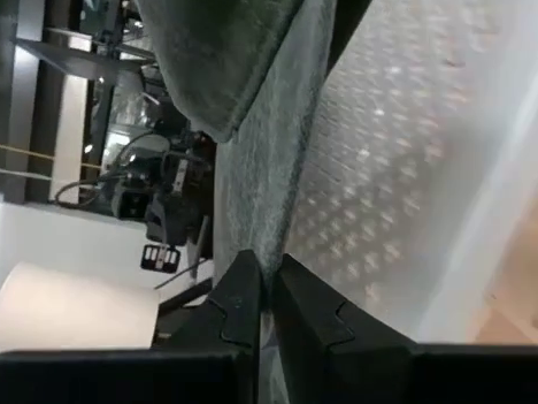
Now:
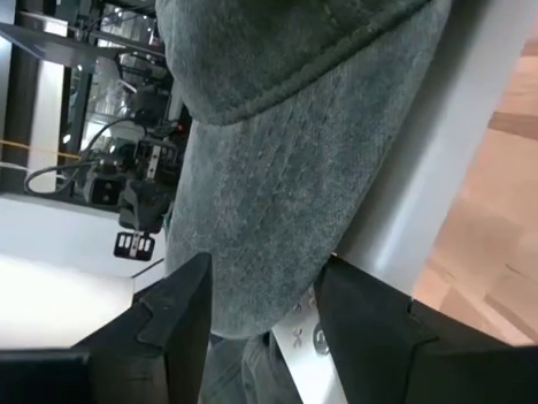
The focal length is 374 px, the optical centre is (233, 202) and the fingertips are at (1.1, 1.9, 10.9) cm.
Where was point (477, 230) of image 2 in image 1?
[529, 254]
